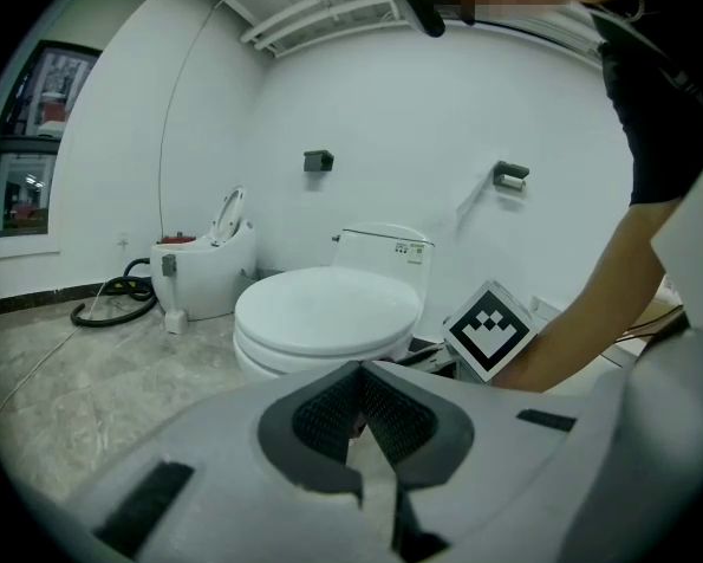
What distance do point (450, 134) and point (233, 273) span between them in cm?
146.6

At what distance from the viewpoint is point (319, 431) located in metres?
0.064

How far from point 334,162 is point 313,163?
14.1cm

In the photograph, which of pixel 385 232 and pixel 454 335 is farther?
pixel 385 232

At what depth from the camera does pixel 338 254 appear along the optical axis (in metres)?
0.710

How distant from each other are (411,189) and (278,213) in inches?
37.58

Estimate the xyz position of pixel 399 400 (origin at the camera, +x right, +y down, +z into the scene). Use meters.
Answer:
(0.020, 0.052, 0.068)

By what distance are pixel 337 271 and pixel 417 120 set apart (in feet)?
3.417

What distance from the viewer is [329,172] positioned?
3.431 ft

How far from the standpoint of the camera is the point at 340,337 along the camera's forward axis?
0.217 meters

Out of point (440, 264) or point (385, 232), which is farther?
point (440, 264)

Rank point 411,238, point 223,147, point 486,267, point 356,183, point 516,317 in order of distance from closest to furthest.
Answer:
point 516,317 < point 411,238 < point 486,267 < point 356,183 < point 223,147

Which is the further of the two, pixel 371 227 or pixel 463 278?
pixel 463 278

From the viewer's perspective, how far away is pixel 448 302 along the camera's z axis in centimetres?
89.8

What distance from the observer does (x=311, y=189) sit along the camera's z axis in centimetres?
111.1

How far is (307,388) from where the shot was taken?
0.071 metres

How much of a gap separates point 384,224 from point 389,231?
0.036 metres

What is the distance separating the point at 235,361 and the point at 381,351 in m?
0.734

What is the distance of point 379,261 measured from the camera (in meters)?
0.662

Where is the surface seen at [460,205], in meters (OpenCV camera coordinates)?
(0.571, -0.401, 0.798)

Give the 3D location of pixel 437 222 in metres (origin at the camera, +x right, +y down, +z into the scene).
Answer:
(0.459, -0.312, 0.859)

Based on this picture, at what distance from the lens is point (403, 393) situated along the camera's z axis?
0.222ft

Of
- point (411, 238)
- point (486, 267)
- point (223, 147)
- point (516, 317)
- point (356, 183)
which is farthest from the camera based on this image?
point (223, 147)
